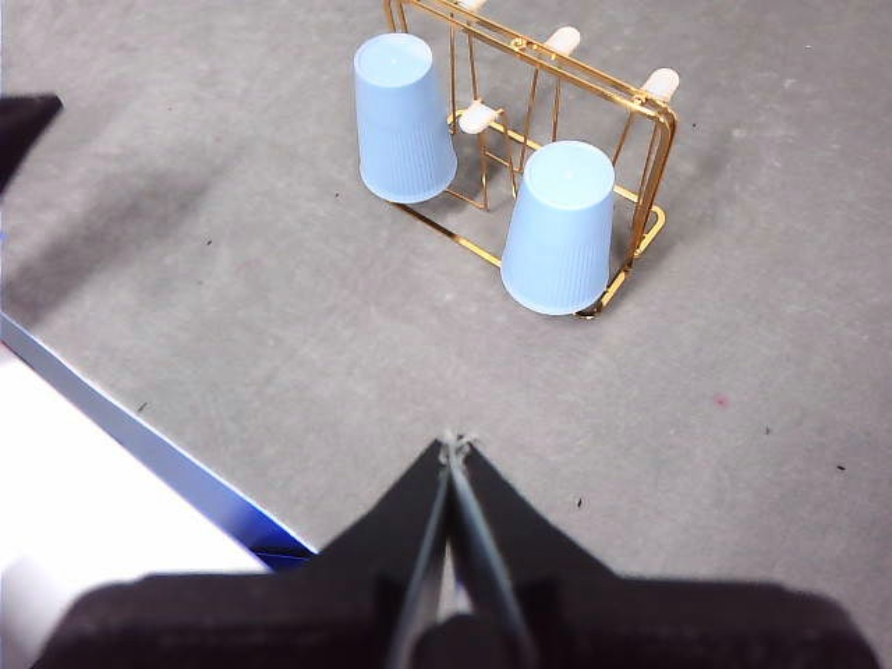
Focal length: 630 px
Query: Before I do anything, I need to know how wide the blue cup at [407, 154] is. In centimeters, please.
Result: Around 7 centimeters across.
